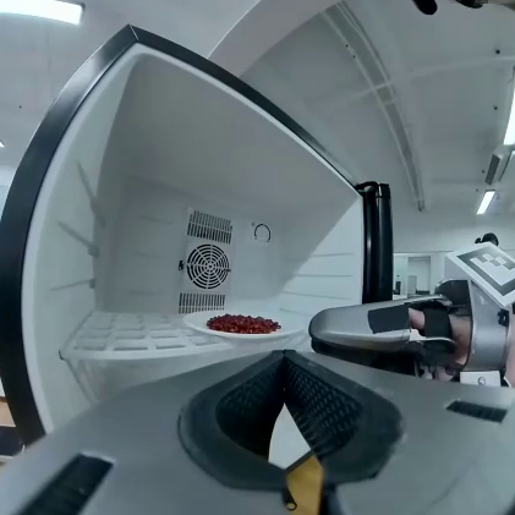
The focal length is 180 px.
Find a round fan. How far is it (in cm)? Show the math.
Pixel: (207, 262)
Opposite edges: (207, 245), (207, 289)
Span in the image = 289 - 245 = 44 px
True span ≈ 8.1 cm
Depth = focal length * true span / span in the image = 180 * 8.1 / 44 = 33.1 cm
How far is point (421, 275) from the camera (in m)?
5.027
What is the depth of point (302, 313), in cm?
36.9
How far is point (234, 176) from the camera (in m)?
0.257
